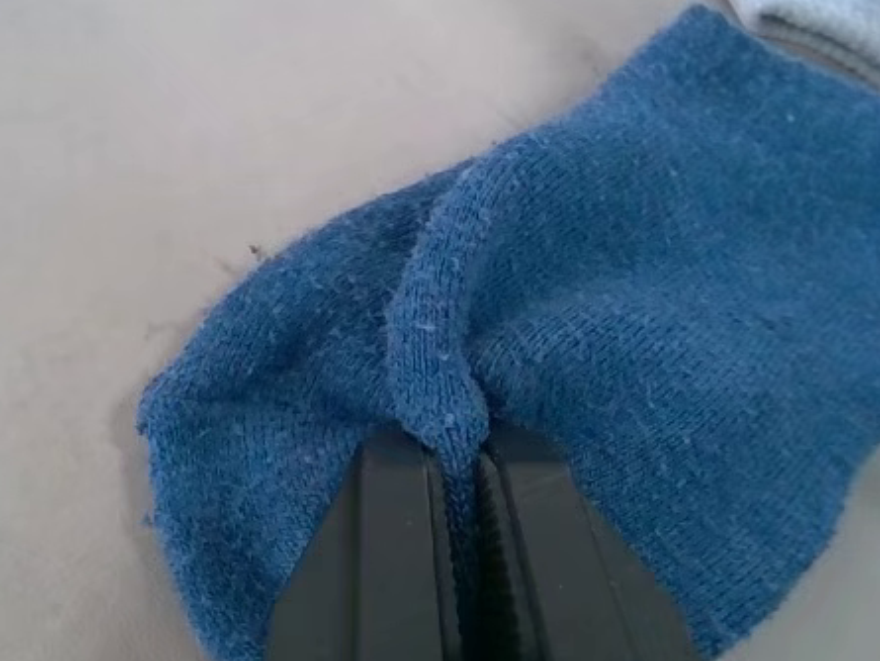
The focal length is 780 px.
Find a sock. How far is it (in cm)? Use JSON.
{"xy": [718, 278], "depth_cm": 12.5}
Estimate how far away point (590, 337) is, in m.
0.10
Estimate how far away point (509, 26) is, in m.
0.17
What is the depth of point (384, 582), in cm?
6.5
